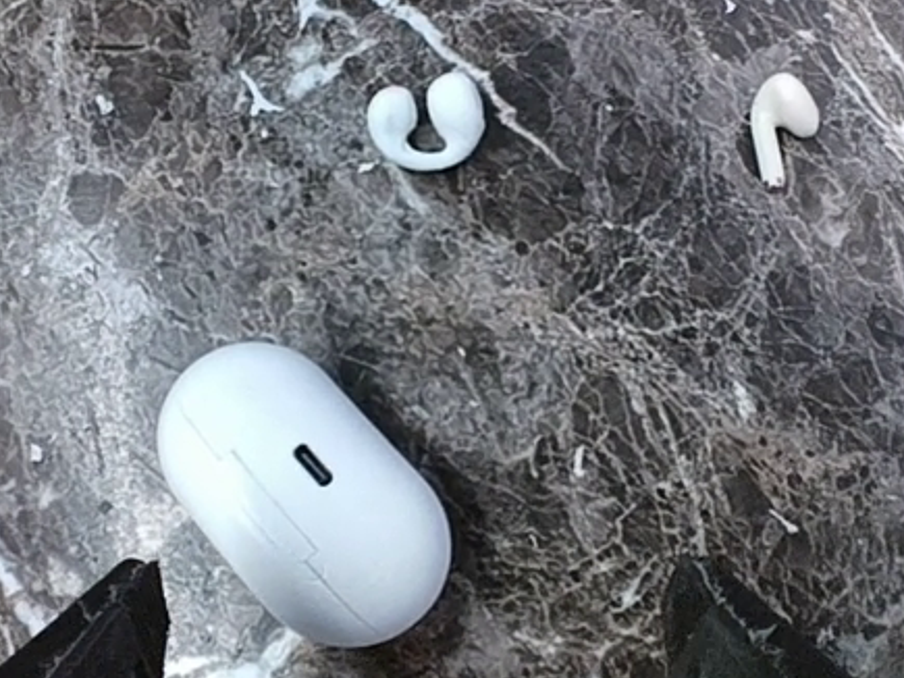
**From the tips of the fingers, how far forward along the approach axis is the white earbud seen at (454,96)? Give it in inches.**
4.0

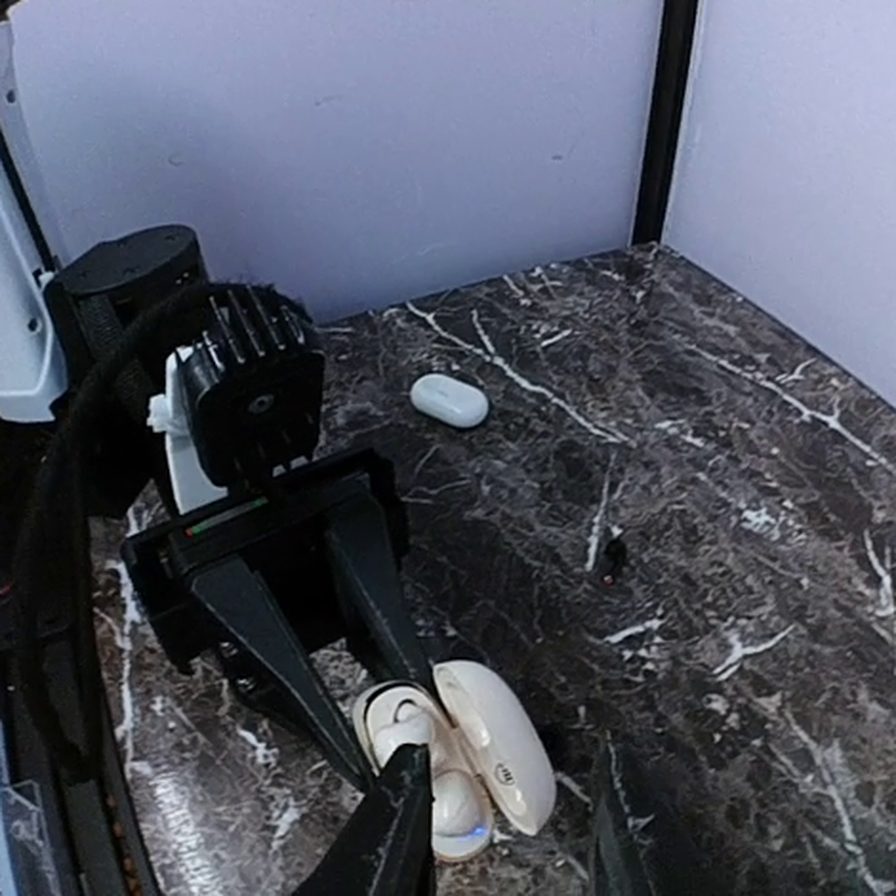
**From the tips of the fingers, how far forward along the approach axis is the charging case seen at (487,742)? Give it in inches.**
1.7

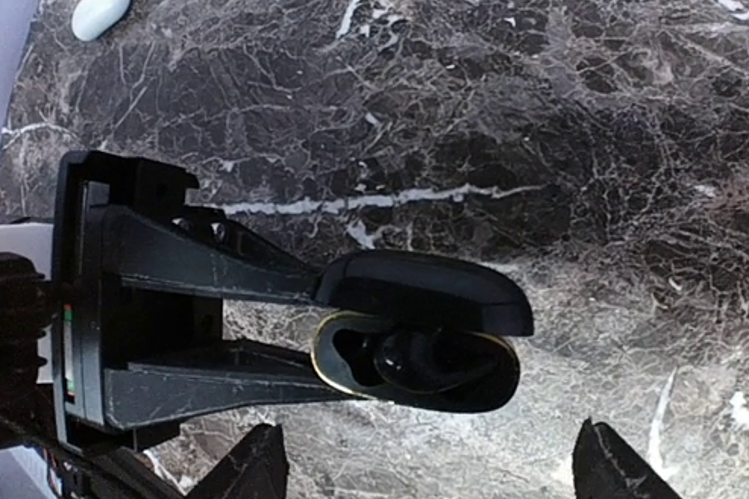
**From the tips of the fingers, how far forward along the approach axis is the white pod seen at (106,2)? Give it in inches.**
11.6

